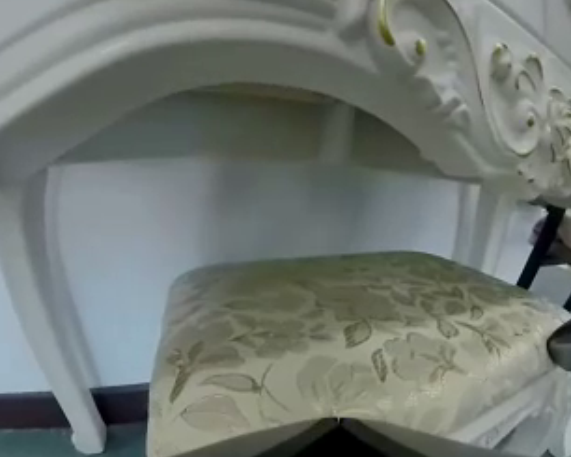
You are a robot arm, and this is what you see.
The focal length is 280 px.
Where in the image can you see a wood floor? No wood floor in view, so I can't say.
What distance separates point (499, 224) from the camera? 56.7 cm.
Tell me the distance between the camera and the stool at (340, 340). 13.9 cm.
